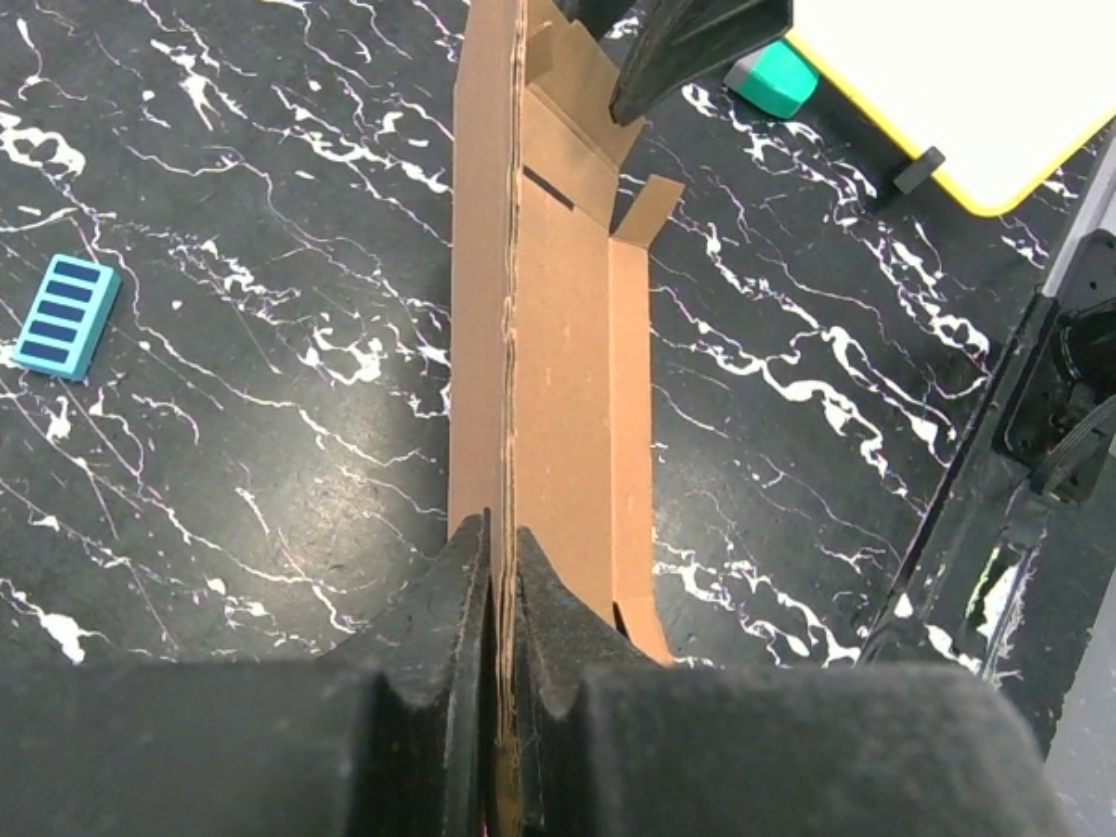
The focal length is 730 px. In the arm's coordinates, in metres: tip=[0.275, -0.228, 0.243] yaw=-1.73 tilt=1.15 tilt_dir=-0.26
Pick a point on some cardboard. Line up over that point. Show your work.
Cardboard: pixel (552, 412)
Going straight down, the gripper lands at: (404, 603)
Offset right in the image ≈ 0.057 m
Offset up in the image ≈ 0.082 m
Image right, in the arm's axes = (cos(yaw), sin(yaw)) = (cos(-1.73), sin(-1.73)) = (-0.159, -0.987)
Image up, in the arm's axes = (-sin(yaw), cos(yaw)) = (0.987, -0.159)
Move = offset right × image right + offset up × image up = 0.057 × (-0.159, -0.987) + 0.082 × (0.987, -0.159) = (0.072, -0.069) m
New position = tip + move = (0.275, -0.228) + (0.072, -0.069) = (0.347, -0.297) m
Distance to move = √(0.072² + (-0.069)²) = 0.100 m
Lined up before moving (within 0.02 m)? 0.100 ≥ 0.02, so no
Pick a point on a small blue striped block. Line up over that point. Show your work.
Small blue striped block: pixel (73, 297)
Going straight down, the gripper lands at: (404, 603)
Offset right in the image ≈ -0.169 m
Offset up in the image ≈ 0.142 m
Image right, in the arm's axes = (cos(yaw), sin(yaw)) = (cos(-1.73), sin(-1.73)) = (-0.159, -0.987)
Image up, in the arm's axes = (-sin(yaw), cos(yaw)) = (0.987, -0.159)
Move = offset right × image right + offset up × image up = -0.169 × (-0.159, -0.987) + 0.142 × (0.987, -0.159) = (0.167, 0.144) m
New position = tip + move = (0.275, -0.228) + (0.167, 0.144) = (0.442, -0.084) m
Distance to move = √(0.167² + 0.144²) = 0.221 m
Lined up before moving (within 0.02 m)? 0.221 ≥ 0.02, so no
